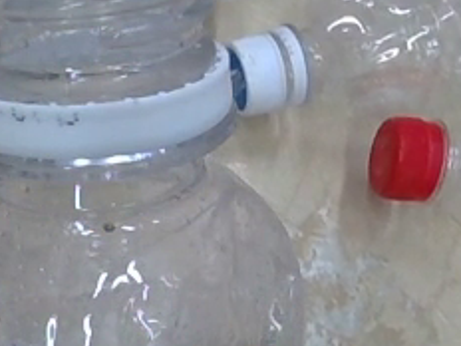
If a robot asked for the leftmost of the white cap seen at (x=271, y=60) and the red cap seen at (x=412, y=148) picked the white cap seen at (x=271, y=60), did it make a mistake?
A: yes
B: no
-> B: no
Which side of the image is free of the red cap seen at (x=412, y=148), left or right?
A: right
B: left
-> B: left
